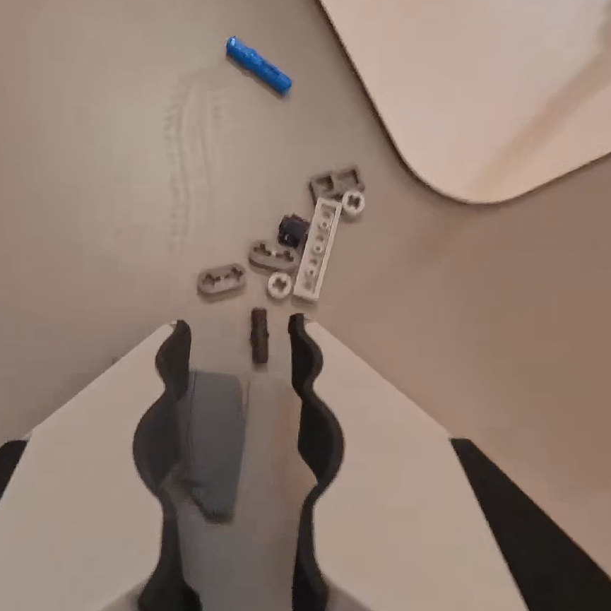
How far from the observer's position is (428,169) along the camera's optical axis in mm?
197

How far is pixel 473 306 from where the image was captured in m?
0.193

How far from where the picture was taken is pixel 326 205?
0.613 feet

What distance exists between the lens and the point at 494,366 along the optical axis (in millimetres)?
189

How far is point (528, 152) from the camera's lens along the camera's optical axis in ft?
0.674

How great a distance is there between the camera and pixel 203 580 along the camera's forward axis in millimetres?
156

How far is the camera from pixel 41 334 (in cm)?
16.4

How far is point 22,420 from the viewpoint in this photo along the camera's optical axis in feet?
0.514

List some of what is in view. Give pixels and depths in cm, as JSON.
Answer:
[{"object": "black pin", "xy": [258, 335], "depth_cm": 17.1}]

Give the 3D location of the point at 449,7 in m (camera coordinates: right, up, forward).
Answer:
(0.046, 0.097, 0.213)

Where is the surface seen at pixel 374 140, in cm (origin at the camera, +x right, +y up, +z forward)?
(2.1, 5.2, 20.0)
